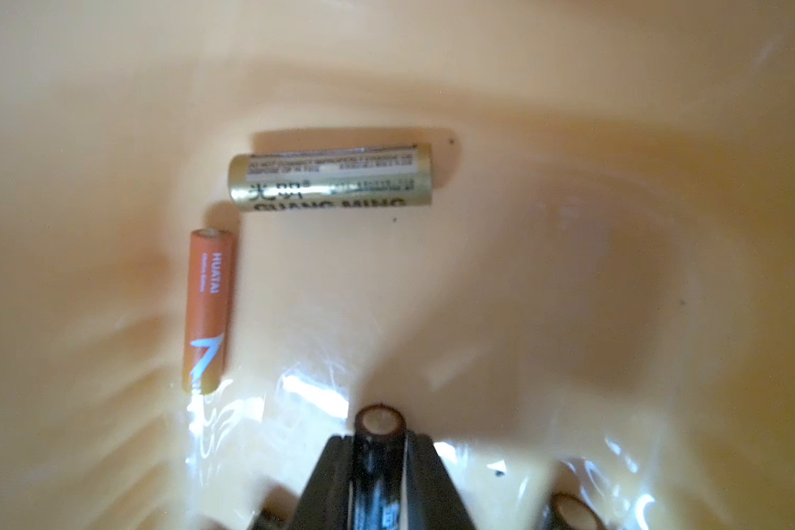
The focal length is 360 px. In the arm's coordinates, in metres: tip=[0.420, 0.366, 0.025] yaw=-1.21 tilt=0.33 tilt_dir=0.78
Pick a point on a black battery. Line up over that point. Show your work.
Black battery: at (377, 463)
Going straight down, the gripper lands at: (374, 454)
Gap right in the picture ≈ 0.002 m
Gap up in the picture ≈ 0.007 m (measured in the arm's xy plane; from this camera angle, the point appears below the landing spot)
Picture right, in the arm's axes = (cos(yaw), sin(yaw)) = (cos(-1.21), sin(-1.21)) = (0.353, -0.936)
Picture up, in the arm's axes = (-sin(yaw), cos(yaw)) = (0.936, 0.353)
Move = gap right * picture right + gap up * picture up = 0.002 * (0.353, -0.936) + 0.007 * (0.936, 0.353) = (0.007, 0.001) m
Target = tip + move = (0.420, 0.366) + (0.007, 0.001) = (0.427, 0.367) m
Distance to move = sqrt(0.007^2 + 0.001^2) = 0.007 m
Already lined up (within 0.02 m)? 0.007 < 0.02, so yes
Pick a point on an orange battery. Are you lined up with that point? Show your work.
Orange battery: at (207, 310)
Going straight down, the gripper lands at: (374, 454)
Gap right in the picture ≈ -0.045 m
Gap up in the picture ≈ 0.036 m
Picture right, in the arm's axes = (cos(yaw), sin(yaw)) = (cos(-1.21), sin(-1.21)) = (0.353, -0.936)
Picture up, in the arm's axes = (-sin(yaw), cos(yaw)) = (0.936, 0.353)
Move = gap right * picture right + gap up * picture up = -0.045 * (0.353, -0.936) + 0.036 * (0.936, 0.353) = (0.018, 0.055) m
Target = tip + move = (0.420, 0.366) + (0.018, 0.055) = (0.438, 0.421) m
Distance to move = sqrt(0.018^2 + 0.055^2) = 0.058 m
Lined up (within 0.02 m)? 0.058 >= 0.02, so no
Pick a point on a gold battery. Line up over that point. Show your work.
Gold battery: at (330, 182)
Going straight down, the gripper lands at: (374, 454)
Gap right in the picture ≈ -0.009 m
Gap up in the picture ≈ 0.066 m
Picture right, in the arm's axes = (cos(yaw), sin(yaw)) = (cos(-1.21), sin(-1.21)) = (0.353, -0.936)
Picture up, in the arm's axes = (-sin(yaw), cos(yaw)) = (0.936, 0.353)
Move = gap right * picture right + gap up * picture up = -0.009 * (0.353, -0.936) + 0.066 * (0.936, 0.353) = (0.059, 0.032) m
Target = tip + move = (0.420, 0.366) + (0.059, 0.032) = (0.479, 0.398) m
Distance to move = sqrt(0.059^2 + 0.032^2) = 0.067 m
Already lined up (within 0.02 m)? 0.067 >= 0.02, so no
